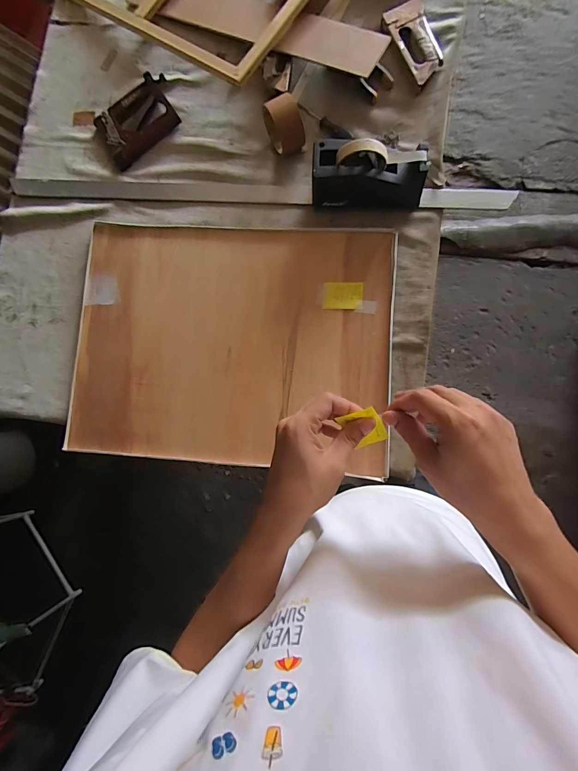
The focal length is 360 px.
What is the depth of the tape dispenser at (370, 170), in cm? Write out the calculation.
Endpoints: (312, 171), (427, 175)
Physical size ≈ 20.8 cm
Size in the image = √((427 - 312)² + (175 - 171)²) = 115 px
Distance = focal length × physical size / size in the image = 360 × 20.8 / 115 = 65.1 cm
